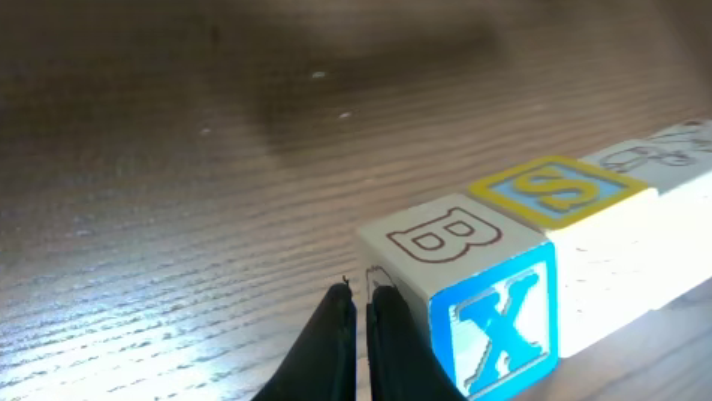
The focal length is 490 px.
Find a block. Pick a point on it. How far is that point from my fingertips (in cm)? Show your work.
Where the fingertips would meet: pixel (359, 310), depth: about 9.5 cm
Block: pixel (468, 264), depth: about 8.8 cm
Forward = object depth - fingertip depth = 8.8 - 9.5 = -0.7 cm
Right of the fingertips: about 2.0 cm
Down from the fingertips: about -1.1 cm
Distance = sqrt(forward^2 + right^2 + down^2) = sqrt((-0.7)^2 + 2.0^2 + (-1.1)^2) = 2.4 cm
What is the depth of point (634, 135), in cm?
27.8
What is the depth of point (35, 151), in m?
0.131
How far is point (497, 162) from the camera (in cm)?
22.0
